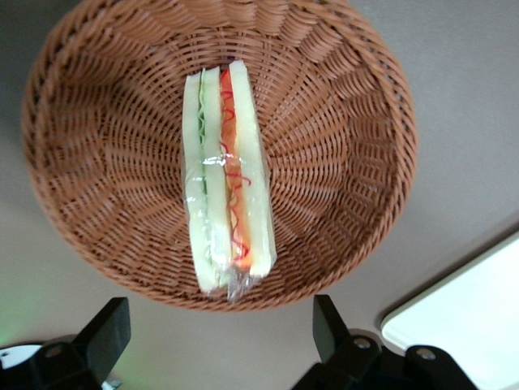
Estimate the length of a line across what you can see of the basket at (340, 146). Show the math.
Real size ≈ 28.2 cm
Edge pixels: (25, 156), (415, 156)
Size in the image = 415 - 25 = 390 px
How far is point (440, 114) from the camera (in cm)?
28.1
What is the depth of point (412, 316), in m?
0.434
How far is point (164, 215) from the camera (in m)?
0.304
